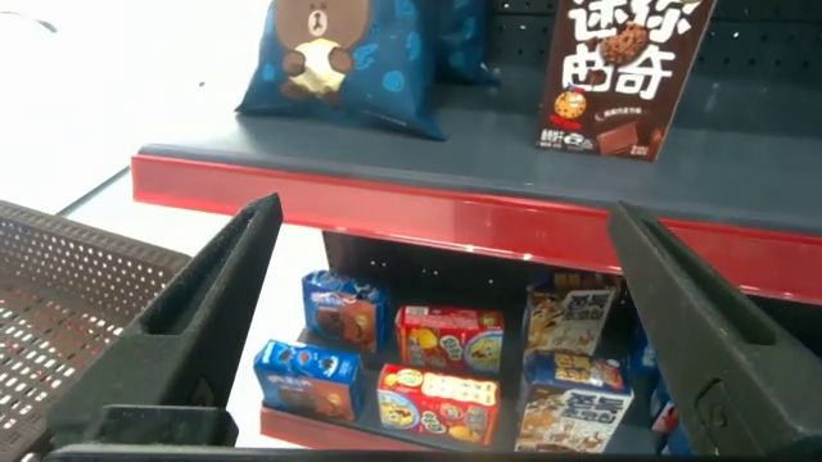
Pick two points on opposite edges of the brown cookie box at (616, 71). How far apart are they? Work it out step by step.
True size ≈ 9.1 cm
Endpoints: (549, 61), (685, 83)
Size in pixels = sqrt((685 - 549)^2 + (83 - 61)^2) = 138 px
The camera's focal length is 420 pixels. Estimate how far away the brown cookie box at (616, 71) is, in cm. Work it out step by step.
Depth = focal length * true size / size in pixels = 420 * 9.1 / 138 = 27.7 cm
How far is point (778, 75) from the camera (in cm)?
45.1
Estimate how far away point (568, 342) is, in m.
0.636
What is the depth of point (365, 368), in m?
0.661
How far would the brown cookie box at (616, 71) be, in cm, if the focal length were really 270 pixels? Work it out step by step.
Depth = focal length * true size / size in pixels = 270 * 9.1 / 138 = 17.8 cm
